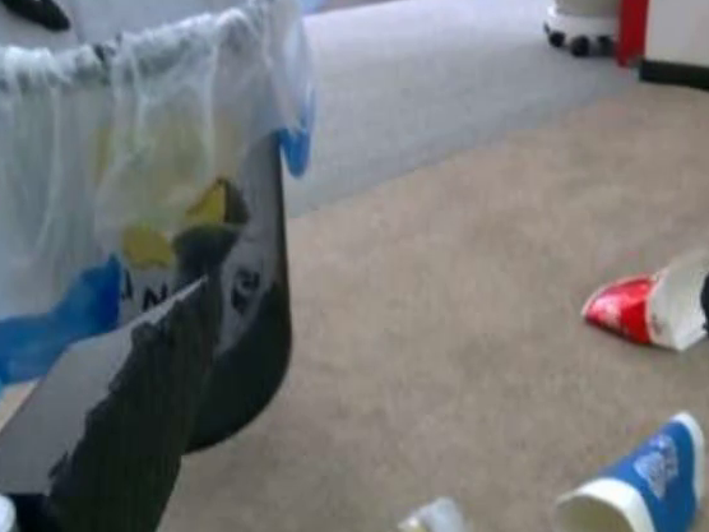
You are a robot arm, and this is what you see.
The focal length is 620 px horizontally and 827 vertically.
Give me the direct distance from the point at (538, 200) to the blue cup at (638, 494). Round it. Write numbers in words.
Sixty-five centimetres
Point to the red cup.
(643, 305)
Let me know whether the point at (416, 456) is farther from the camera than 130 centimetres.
No
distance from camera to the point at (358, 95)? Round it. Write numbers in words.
One hundred seventy-seven centimetres
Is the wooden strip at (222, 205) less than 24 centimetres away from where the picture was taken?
Can't see any wooden strip
